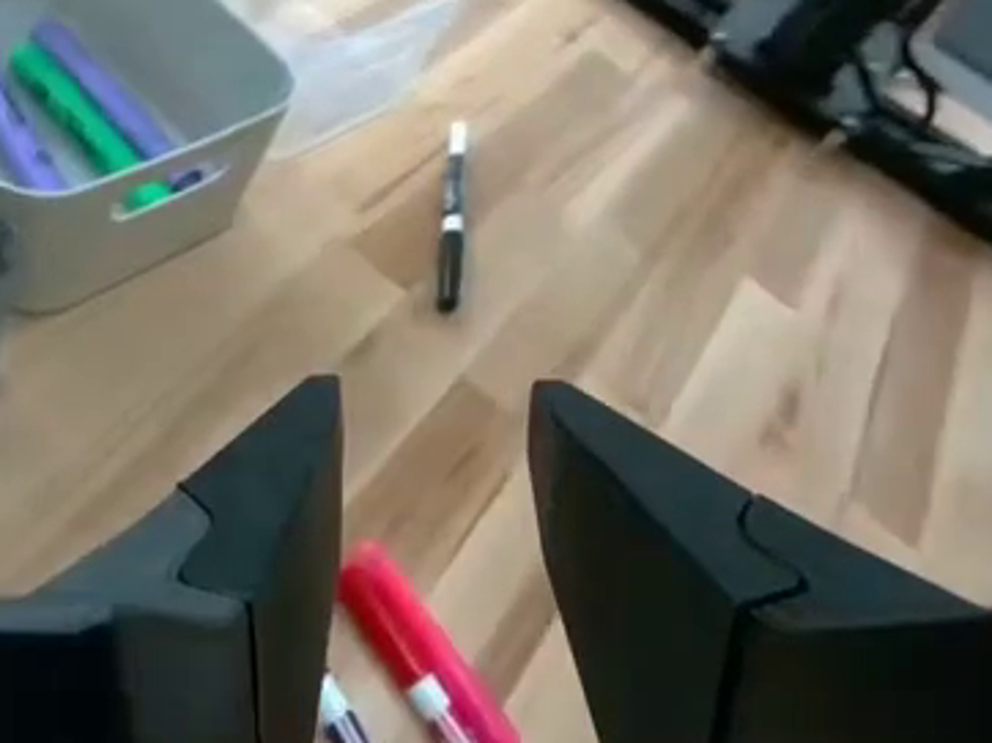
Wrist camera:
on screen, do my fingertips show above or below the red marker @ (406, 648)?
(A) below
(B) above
(B)

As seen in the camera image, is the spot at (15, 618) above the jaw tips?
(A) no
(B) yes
(A)

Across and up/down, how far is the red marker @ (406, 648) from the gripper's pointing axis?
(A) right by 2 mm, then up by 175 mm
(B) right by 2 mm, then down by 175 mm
(B)

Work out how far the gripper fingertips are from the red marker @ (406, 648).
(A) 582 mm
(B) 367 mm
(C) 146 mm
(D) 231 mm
(D)

